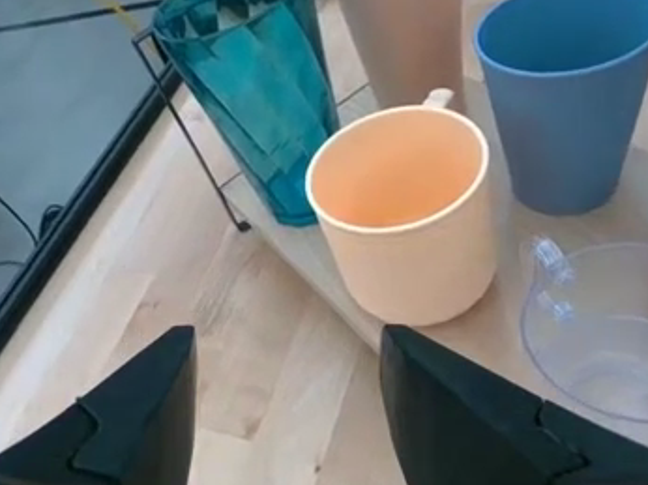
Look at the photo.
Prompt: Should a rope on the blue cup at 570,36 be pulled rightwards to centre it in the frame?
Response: no

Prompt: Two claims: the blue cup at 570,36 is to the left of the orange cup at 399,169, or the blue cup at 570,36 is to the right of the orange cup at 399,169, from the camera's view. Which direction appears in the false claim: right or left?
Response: left

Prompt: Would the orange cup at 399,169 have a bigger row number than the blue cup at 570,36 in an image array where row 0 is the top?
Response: yes

